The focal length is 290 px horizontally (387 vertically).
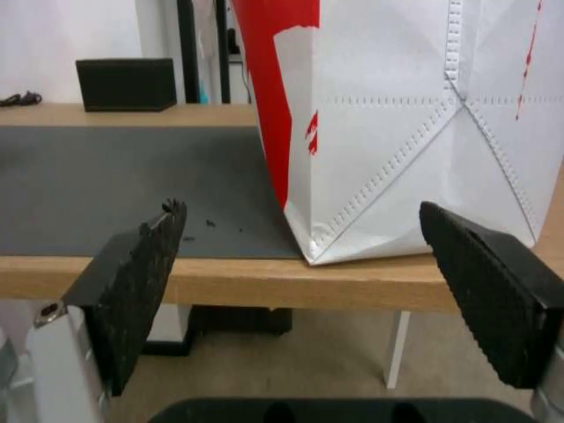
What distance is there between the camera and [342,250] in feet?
0.795

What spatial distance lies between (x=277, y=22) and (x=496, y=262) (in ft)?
0.583

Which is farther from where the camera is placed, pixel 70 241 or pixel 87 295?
pixel 70 241

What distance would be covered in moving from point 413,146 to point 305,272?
0.115 metres

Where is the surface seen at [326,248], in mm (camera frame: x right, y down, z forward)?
(37, 23, 242)

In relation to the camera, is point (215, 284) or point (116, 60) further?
point (116, 60)

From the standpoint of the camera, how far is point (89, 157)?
1.555 feet

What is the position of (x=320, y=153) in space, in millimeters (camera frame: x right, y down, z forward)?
(28, -34, 219)

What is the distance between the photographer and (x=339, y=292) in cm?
24.2

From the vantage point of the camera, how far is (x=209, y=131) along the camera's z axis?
23.43 inches

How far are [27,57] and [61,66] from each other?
9.5 cm

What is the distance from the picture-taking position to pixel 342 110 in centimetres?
21.0

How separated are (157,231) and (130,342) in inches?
1.16

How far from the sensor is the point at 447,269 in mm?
107

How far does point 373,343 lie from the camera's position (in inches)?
48.77

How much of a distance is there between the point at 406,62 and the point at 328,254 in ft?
0.410

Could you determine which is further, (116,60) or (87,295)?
(116,60)

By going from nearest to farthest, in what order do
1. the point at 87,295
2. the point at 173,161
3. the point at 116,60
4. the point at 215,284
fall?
the point at 87,295, the point at 215,284, the point at 173,161, the point at 116,60

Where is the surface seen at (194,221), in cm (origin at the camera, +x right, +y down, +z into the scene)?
(-9.7, 0.8, 30.9)

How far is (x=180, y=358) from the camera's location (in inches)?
45.89

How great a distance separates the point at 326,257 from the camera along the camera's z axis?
243mm

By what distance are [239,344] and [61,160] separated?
3.023ft

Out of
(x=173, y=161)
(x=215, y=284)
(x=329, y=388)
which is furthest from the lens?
(x=329, y=388)
